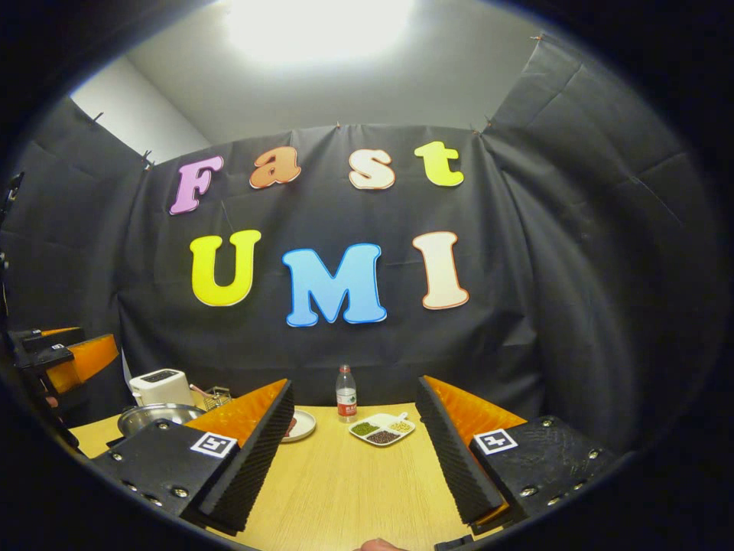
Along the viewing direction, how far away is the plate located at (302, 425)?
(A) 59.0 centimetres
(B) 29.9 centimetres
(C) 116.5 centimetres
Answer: A
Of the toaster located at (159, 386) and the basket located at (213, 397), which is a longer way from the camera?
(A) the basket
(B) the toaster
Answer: A
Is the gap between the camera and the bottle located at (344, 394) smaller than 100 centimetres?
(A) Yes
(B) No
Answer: A
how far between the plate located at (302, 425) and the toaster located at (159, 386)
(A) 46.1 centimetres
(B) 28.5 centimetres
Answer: A
